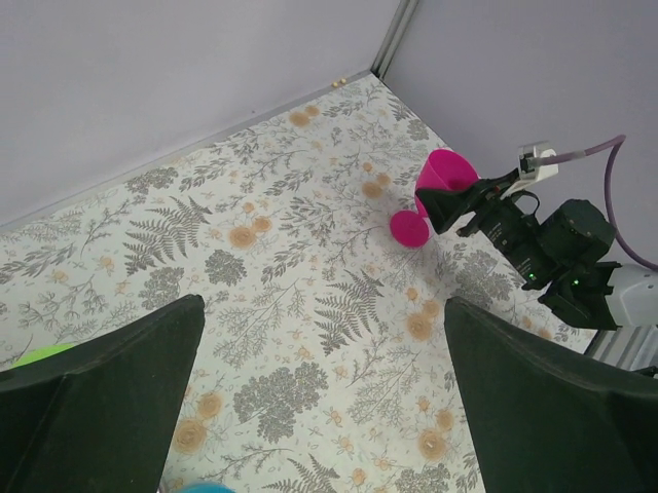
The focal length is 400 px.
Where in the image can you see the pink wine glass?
(447,175)

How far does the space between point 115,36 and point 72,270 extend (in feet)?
0.999

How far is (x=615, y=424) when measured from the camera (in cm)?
6.1

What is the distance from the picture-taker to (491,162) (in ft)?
2.870

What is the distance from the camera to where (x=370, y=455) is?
53.3 cm

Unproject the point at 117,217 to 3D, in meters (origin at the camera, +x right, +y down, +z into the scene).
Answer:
(-0.318, -0.052, 0.591)

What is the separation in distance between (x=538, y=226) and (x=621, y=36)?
37.1 cm

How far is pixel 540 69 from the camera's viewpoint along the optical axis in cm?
72.0

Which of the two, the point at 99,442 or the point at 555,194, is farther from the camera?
the point at 555,194

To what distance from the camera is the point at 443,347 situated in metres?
0.639

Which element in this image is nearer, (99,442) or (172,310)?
(99,442)

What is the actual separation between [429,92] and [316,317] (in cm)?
60.3

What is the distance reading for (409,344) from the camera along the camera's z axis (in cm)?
62.5

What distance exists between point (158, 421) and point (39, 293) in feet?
1.710

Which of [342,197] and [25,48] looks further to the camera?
[342,197]

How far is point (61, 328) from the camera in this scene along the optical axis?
50.2 centimetres

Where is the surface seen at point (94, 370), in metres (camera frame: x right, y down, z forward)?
(-0.049, 0.024, 0.081)

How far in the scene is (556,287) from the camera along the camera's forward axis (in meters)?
0.497
